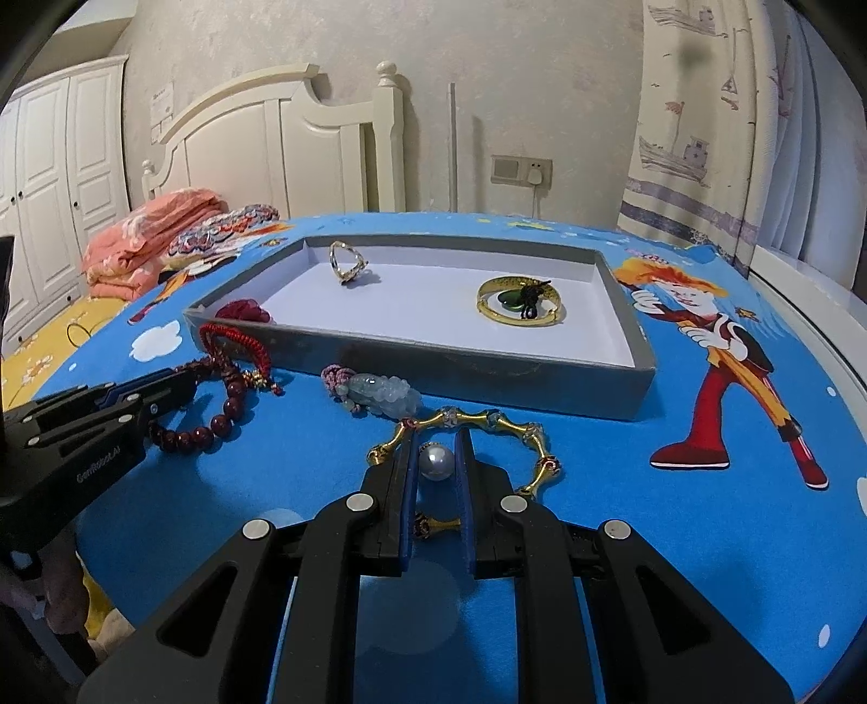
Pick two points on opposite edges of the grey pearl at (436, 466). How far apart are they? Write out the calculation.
True span ≈ 1.5 cm
Opposite edges: (436, 442), (436, 481)
Span in pixels = 481 - 442 = 39 px
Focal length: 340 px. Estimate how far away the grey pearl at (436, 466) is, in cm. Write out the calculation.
Distance from the camera = focal length · true span / span in pixels = 340 · 1.5 / 39 = 13.1 cm
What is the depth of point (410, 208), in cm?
98.9
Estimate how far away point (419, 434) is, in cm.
14.6
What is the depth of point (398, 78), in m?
0.74
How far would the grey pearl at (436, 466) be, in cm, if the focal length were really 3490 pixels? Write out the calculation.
Distance from the camera = focal length · true span / span in pixels = 3490 · 1.5 / 39 = 134.2 cm
